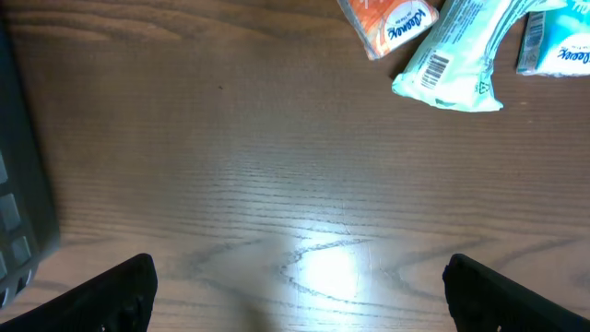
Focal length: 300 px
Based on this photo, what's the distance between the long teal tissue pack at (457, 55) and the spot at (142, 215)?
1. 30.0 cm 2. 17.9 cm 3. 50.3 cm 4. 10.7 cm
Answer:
1. 30.0 cm
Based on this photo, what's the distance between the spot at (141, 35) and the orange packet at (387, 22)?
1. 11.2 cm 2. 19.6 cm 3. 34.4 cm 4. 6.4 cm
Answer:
2. 19.6 cm
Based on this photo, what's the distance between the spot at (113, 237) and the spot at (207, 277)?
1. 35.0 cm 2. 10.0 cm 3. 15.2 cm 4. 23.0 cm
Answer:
2. 10.0 cm
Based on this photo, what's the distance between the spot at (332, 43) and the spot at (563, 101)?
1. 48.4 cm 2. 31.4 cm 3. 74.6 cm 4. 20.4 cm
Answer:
4. 20.4 cm
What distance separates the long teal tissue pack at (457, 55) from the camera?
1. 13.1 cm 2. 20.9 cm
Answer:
2. 20.9 cm
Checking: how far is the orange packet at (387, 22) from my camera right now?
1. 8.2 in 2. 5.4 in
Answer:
1. 8.2 in
